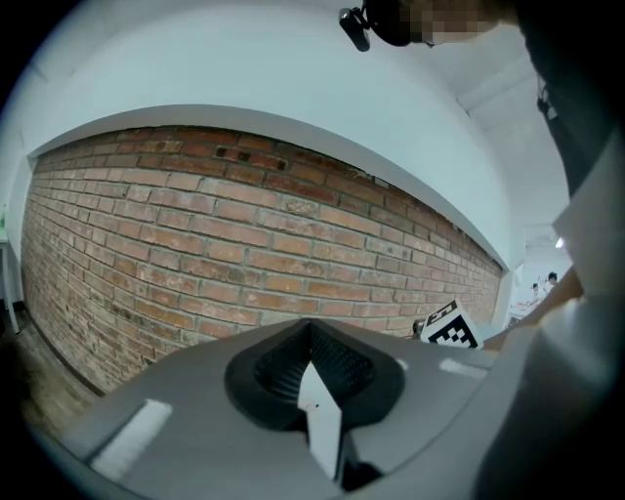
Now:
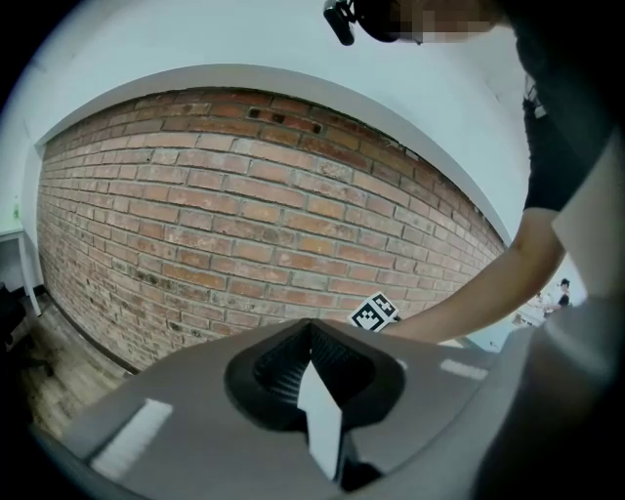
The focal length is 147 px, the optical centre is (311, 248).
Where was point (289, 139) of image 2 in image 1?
[254, 177]
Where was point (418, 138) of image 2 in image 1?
[383, 166]
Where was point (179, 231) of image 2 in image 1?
[149, 270]
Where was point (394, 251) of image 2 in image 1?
[368, 283]
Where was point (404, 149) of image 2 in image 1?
[373, 178]
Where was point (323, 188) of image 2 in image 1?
[288, 226]
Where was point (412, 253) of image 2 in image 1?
[389, 282]
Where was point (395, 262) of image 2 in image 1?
[371, 293]
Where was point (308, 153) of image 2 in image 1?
[272, 191]
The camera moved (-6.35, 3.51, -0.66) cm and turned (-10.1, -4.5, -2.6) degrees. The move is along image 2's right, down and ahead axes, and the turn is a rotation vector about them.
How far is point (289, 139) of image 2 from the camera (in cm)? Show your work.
Match in image 1: (254, 177)
Lens distortion: too large to triangulate
Estimated depth ~ 36.7 cm
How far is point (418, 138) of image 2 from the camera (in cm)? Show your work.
Match in image 1: (383, 166)
Lens distortion: too large to triangulate
Estimated depth ~ 32.1 cm
